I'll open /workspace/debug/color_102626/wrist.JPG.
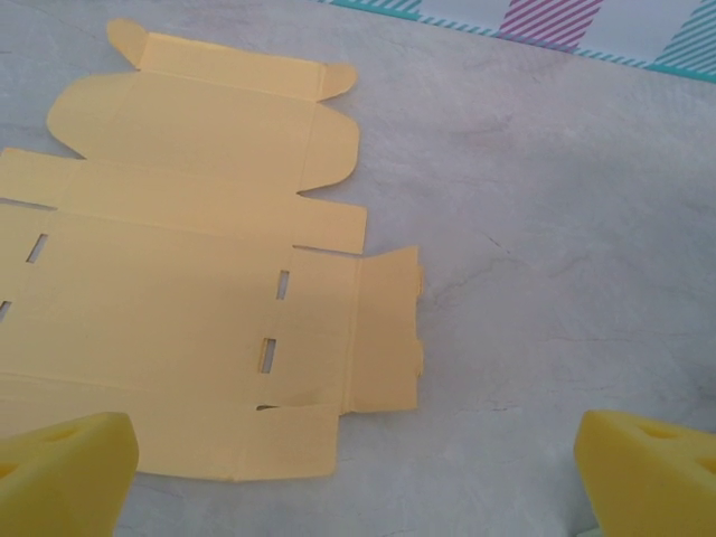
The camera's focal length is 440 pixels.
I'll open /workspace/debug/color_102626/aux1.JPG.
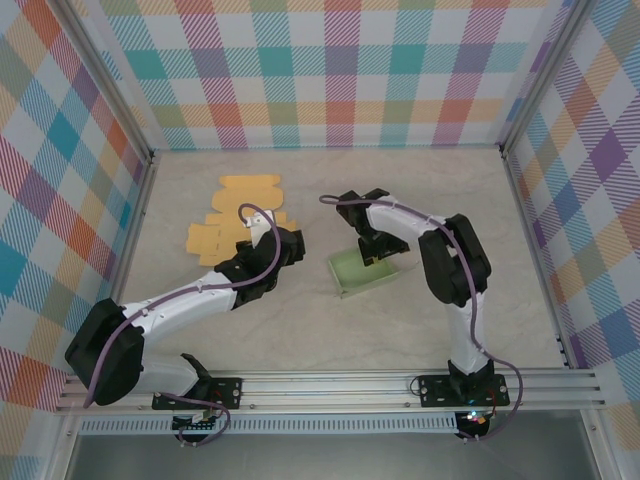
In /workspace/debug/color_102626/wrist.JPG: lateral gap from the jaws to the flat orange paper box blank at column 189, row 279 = left: 0.096 m
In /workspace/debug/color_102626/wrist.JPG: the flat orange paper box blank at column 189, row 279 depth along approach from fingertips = 0.162 m
